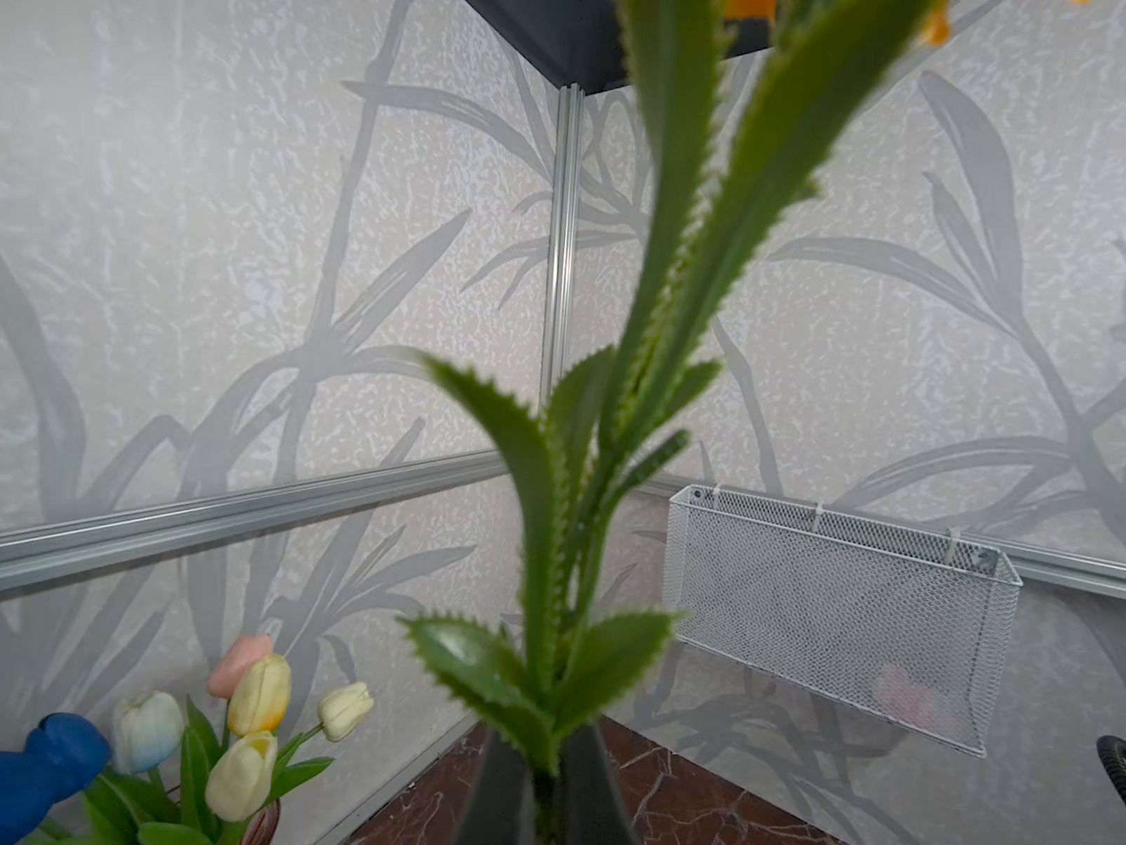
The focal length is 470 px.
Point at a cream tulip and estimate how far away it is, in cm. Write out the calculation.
Position in the image: (243, 772)
Opposite edges: (212, 768), (271, 781)
Apparent size = √((271 - 212)² + (781 - 768)²) = 60 px
Real size ≈ 3.2 cm
Depth = focal length × real size / apparent size = 470 × 3.2 / 60 = 25.1 cm
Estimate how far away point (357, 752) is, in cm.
59.8
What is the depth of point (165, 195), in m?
0.374
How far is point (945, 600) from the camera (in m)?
0.540
